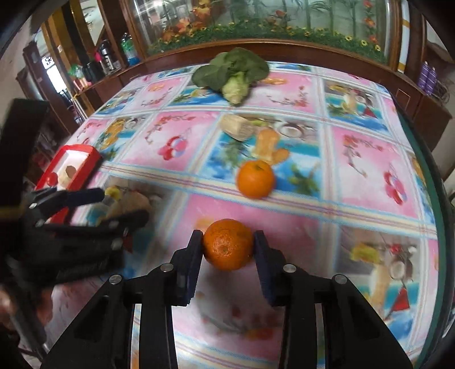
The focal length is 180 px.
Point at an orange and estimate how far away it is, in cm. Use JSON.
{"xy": [228, 240], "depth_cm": 10.6}
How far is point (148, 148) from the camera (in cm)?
22.6
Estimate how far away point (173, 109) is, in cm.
27.8
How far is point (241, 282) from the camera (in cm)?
11.9
